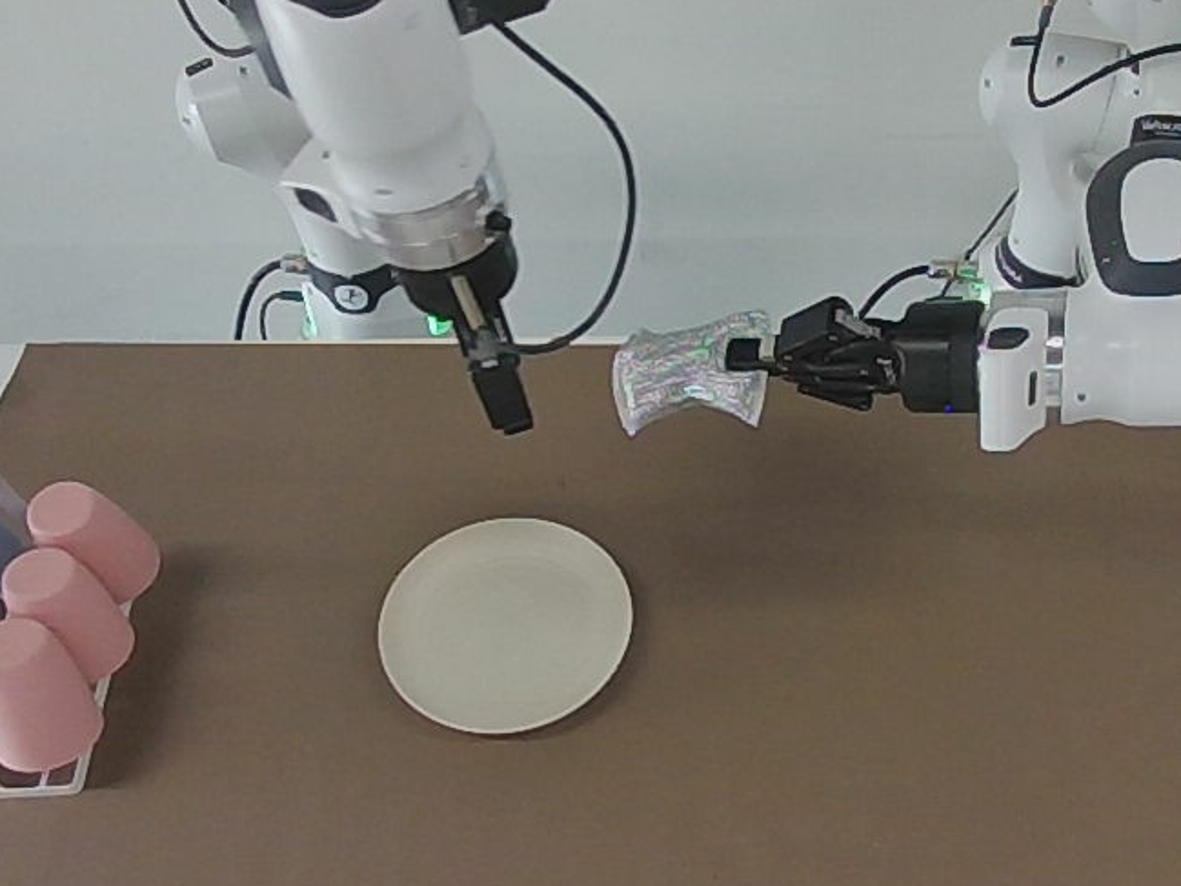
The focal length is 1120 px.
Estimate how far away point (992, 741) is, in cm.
96.9
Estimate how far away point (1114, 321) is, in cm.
68.2
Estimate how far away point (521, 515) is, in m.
1.103
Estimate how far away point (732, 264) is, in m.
1.950
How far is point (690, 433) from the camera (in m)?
1.171
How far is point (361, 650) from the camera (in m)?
1.008
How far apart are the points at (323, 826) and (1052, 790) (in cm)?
60.9
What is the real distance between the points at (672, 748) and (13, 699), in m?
0.504
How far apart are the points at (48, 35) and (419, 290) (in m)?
1.305
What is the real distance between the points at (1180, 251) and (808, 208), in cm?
126.1
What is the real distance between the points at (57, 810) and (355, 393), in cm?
50.1
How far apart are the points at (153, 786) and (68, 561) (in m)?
0.199
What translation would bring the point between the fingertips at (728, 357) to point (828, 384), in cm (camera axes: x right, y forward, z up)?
7.0, -2.2, -2.3
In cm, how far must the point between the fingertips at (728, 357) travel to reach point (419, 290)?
23.4
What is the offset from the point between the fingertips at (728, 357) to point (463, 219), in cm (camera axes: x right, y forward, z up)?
-14.7, -19.9, 3.9
